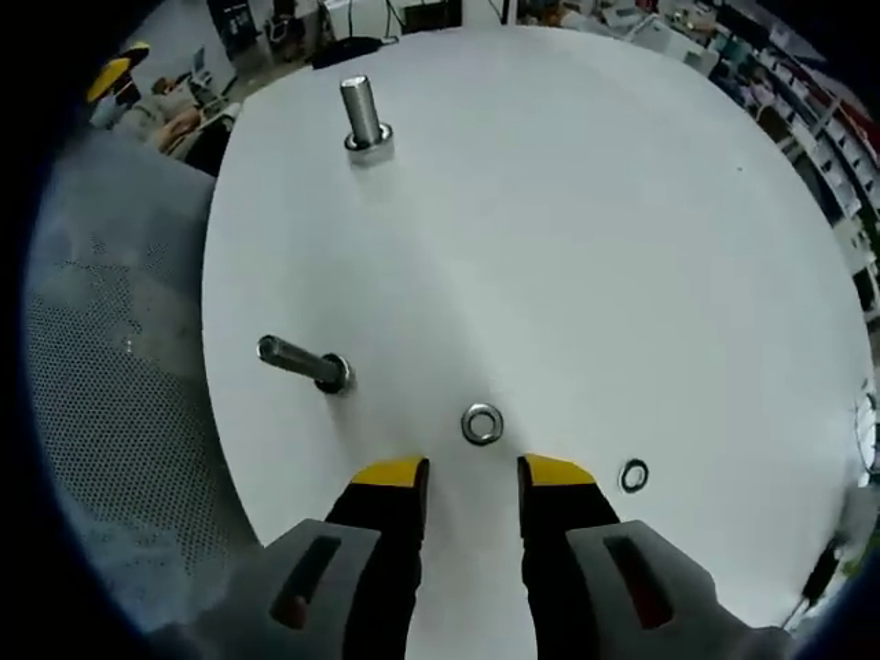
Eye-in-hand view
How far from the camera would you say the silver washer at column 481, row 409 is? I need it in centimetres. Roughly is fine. 13 centimetres.
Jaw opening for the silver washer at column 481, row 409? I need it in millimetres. 20 millimetres.
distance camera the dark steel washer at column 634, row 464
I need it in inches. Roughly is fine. 5 inches.
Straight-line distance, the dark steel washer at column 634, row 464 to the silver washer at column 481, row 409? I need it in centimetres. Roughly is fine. 9 centimetres.
